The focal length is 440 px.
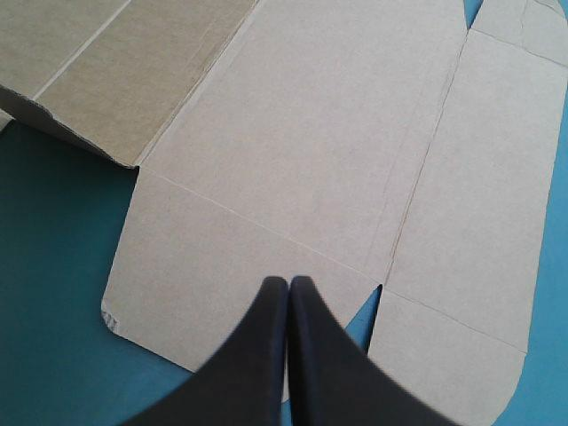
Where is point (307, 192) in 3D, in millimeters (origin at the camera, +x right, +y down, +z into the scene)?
(18, 0, 318)

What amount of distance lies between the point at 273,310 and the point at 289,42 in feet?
1.06

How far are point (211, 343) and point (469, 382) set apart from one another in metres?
0.16

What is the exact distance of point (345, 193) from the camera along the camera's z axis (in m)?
0.32

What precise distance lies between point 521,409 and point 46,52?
0.41 metres

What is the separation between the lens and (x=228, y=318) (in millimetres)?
273

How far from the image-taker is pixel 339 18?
1.315ft

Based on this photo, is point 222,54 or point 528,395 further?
point 222,54

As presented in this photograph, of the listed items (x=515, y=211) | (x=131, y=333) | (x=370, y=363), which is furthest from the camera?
(x=515, y=211)

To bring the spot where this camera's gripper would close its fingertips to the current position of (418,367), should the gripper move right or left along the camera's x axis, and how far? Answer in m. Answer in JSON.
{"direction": "right", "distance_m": 0.083}

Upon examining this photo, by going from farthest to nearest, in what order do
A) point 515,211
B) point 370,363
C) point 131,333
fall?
point 515,211
point 131,333
point 370,363

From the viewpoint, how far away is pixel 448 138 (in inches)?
14.07

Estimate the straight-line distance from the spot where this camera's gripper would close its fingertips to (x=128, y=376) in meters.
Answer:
0.17

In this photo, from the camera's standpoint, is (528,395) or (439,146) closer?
(528,395)

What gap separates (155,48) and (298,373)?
0.33m

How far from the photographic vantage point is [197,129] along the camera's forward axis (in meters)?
0.33

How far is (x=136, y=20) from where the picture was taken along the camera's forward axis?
368 millimetres

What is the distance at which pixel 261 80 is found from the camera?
35.8 centimetres

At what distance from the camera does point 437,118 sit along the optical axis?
365 millimetres

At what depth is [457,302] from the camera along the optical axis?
0.973 feet

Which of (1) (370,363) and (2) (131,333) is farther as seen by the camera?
(2) (131,333)

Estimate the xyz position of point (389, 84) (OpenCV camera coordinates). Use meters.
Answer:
(0.090, -0.092, 0.374)

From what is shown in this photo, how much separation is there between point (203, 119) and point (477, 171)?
8.55 inches

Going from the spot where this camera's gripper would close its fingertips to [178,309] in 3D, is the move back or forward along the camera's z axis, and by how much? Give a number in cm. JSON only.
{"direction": "forward", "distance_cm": 14.9}

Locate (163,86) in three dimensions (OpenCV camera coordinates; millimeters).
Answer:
(-93, -83, 343)

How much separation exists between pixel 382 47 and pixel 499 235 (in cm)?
18.8

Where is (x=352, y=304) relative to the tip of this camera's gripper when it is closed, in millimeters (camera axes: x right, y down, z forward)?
(44, 41, 164)
